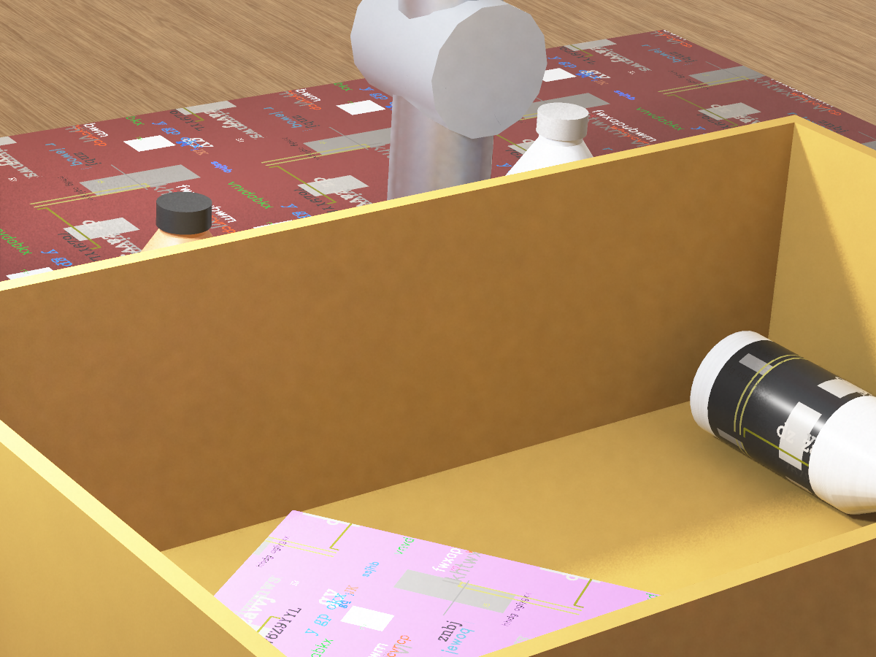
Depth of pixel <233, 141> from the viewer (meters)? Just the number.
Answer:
1.94
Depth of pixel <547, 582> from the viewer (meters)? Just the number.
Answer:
1.24
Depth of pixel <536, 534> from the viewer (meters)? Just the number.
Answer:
1.41
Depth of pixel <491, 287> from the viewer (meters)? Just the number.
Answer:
1.44
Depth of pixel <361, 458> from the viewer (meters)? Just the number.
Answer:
1.43
